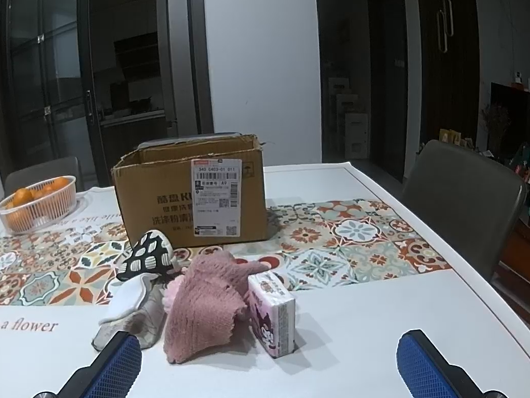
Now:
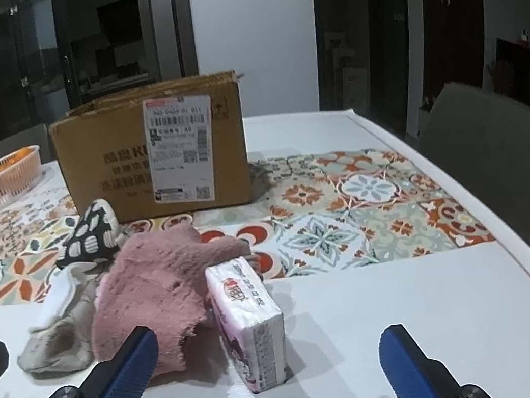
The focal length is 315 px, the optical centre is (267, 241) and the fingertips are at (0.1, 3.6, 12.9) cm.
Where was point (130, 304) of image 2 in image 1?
[199, 296]
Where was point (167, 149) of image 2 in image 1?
[207, 196]
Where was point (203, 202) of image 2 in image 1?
[231, 237]
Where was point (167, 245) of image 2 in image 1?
[220, 263]
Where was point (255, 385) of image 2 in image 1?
[275, 350]
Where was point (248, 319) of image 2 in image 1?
[276, 301]
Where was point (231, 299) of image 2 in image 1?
[265, 292]
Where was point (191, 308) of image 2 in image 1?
[238, 300]
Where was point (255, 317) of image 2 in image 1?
[279, 300]
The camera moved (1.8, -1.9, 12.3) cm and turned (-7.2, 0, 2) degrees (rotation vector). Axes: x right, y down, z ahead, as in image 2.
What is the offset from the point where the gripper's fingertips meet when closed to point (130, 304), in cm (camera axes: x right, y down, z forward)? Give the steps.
Match in image 1: (199, 296)
Lens distortion: too large to triangulate
Depth: about 17.3 cm
Right of the camera: about -8.2 cm
Down from the camera: about 3.8 cm
Offset = (right, down, depth) - fingertips = (-8.2, 3.8, 17.3) - (0.1, 3.6, 12.9) = (-8.3, 0.2, 4.4) cm
Between the fingers? no
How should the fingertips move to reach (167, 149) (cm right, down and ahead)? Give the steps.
Match in image 1: (207, 196)
Lens distortion: too large to triangulate
Depth: about 32.4 cm
Right of the camera: about -11.1 cm
Down from the camera: about -10.1 cm
Offset = (right, down, depth) - fingertips = (-11.1, -10.1, 32.4) - (0.1, 3.6, 12.9) = (-11.2, -13.7, 19.5) cm
Between the fingers? no
